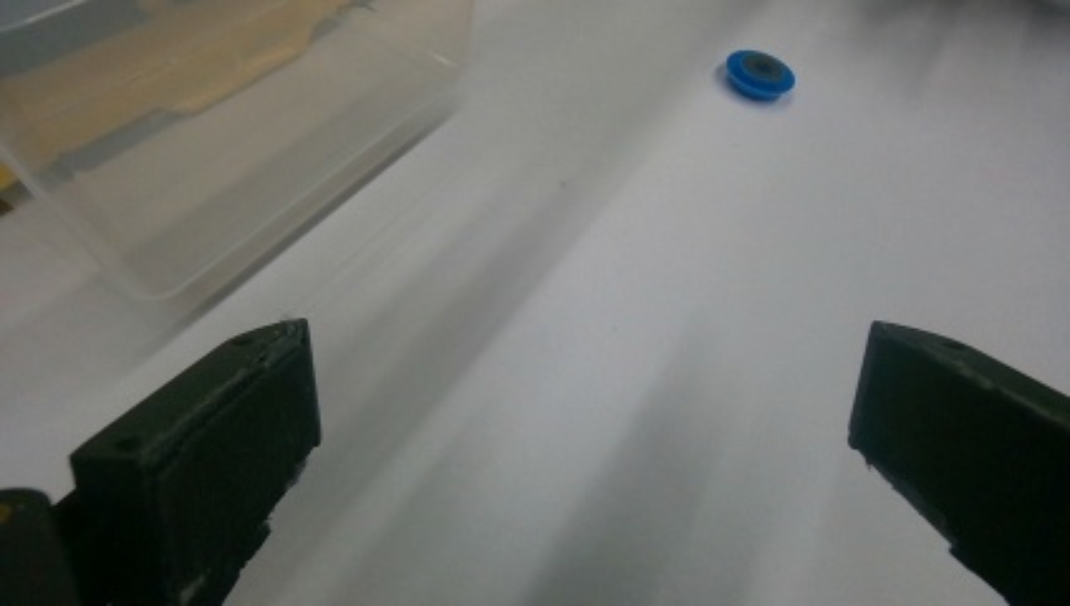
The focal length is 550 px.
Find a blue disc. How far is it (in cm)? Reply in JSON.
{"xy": [760, 74], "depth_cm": 21.7}
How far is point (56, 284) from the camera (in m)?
0.143
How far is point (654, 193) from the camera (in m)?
0.184
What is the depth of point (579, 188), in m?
0.181
